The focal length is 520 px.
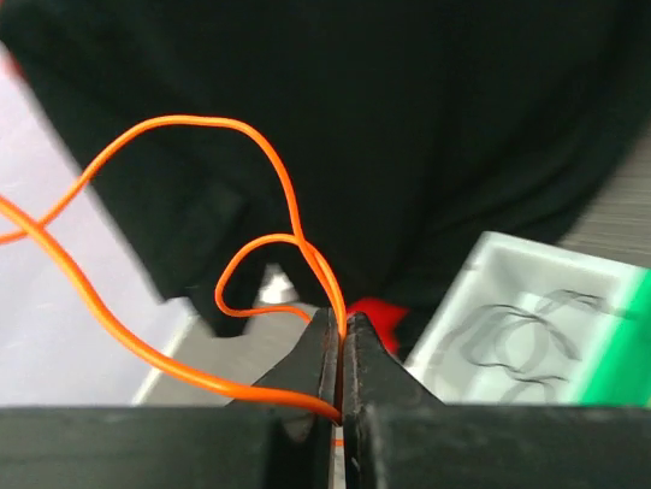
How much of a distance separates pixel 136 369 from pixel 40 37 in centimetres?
64.3

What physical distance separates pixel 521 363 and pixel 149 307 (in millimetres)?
575

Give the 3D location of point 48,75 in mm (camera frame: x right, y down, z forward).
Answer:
(-129, -79, 251)

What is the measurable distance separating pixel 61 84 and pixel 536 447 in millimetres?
275

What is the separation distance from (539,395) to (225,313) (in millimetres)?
245

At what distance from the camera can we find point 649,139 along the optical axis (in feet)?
1.512

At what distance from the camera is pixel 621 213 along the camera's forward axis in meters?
0.438

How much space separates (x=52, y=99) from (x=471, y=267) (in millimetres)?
301

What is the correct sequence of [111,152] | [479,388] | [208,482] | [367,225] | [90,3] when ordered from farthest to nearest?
[479,388]
[367,225]
[111,152]
[90,3]
[208,482]

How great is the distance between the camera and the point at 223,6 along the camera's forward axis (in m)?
0.248

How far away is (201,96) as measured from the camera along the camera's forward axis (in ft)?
0.882

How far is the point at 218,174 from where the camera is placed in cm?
29.7

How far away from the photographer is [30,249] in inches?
26.74

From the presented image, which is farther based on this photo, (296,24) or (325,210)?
(325,210)

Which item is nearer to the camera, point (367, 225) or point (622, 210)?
point (367, 225)

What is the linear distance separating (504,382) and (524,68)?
0.239m

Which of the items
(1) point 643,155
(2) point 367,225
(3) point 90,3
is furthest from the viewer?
(1) point 643,155

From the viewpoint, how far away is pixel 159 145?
27.7 cm

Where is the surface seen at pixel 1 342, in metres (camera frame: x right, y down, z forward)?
(-0.409, 0.125, 0.671)

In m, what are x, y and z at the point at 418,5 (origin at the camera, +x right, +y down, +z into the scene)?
(0.053, -0.135, 0.294)

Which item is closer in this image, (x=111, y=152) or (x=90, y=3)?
(x=90, y=3)

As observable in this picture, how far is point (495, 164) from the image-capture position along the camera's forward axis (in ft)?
1.446

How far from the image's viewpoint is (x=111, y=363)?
2.522 feet
